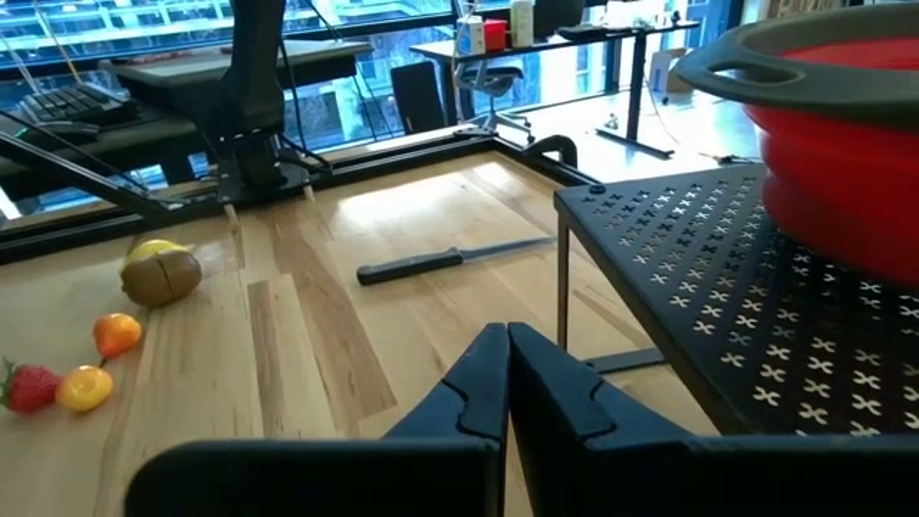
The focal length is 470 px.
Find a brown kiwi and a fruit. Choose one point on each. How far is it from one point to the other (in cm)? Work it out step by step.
Brown kiwi: pixel (161, 277), depth ≈ 44.0 cm
Fruit: pixel (84, 389), depth ≈ 32.9 cm
Offset in the image plane ≈ 7.8 cm
Depth offset = 44.0 - 32.9 = 11.1 cm
Distance = sqrt(offset in the image plane^2 + depth offset^2) = sqrt(7.8^2 + 11.1^2) = 13.6 cm
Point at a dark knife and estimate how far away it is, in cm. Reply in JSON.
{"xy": [425, 263], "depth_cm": 46.8}
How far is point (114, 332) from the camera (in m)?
0.386
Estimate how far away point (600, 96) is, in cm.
403.7
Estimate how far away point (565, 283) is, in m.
0.293
